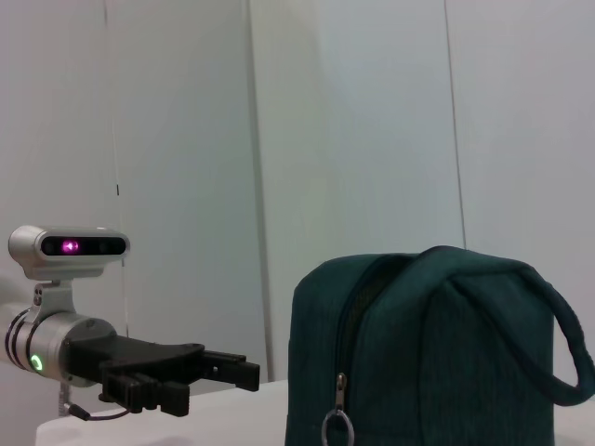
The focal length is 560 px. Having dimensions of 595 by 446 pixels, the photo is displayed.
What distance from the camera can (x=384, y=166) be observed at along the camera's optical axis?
3.203 feet

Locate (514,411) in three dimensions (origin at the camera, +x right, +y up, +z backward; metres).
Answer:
(0.138, -0.122, -0.373)

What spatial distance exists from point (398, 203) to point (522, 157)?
0.264 metres

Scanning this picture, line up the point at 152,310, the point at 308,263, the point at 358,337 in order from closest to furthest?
the point at 358,337
the point at 308,263
the point at 152,310

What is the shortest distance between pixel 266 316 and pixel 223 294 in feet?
0.443

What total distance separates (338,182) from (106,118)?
0.716 metres

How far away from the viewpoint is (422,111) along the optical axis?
0.877 m

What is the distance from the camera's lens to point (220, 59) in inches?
61.65

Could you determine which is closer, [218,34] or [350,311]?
[350,311]

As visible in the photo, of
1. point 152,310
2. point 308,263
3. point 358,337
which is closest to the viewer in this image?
point 358,337

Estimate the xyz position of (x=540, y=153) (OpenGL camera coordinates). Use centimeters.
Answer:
(28.9, 8.7, -69.3)

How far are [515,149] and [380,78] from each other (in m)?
0.318

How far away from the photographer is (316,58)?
117.6 cm

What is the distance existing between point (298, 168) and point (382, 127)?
0.373 metres

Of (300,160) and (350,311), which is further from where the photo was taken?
(300,160)

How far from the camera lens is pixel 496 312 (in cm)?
36.5

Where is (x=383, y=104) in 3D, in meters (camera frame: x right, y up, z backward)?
(0.136, 0.207, -0.965)

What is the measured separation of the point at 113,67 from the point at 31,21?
0.733 ft

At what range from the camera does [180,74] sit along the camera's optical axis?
1.539m

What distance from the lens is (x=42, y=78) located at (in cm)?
144.4

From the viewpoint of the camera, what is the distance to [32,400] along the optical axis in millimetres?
1394

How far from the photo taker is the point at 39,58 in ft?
4.741
